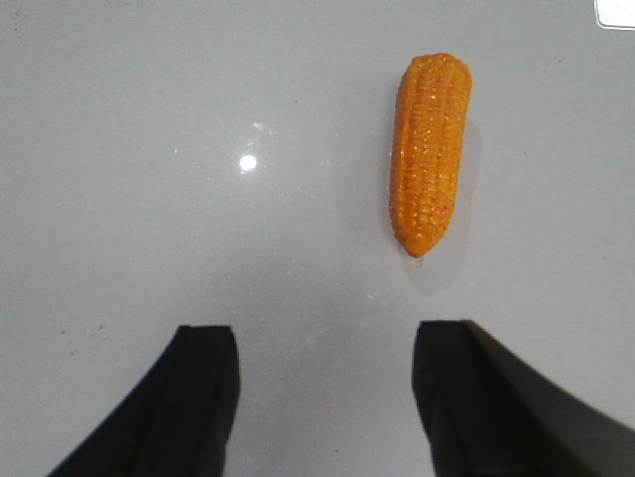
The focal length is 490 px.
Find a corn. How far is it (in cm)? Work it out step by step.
Position in the image: (433, 98)
Edge pixels: (411, 255), (439, 54)
Size in pixels = sqrt((439 - 411)**2 + (255 - 54)**2) = 203 px
Real size ~ 12.9 cm
Distance = focal length * real size / size in pixels = 490 * 12.9 / 203 = 31.1 cm
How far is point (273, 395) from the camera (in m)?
0.274
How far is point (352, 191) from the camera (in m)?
0.323
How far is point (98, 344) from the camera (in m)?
0.292
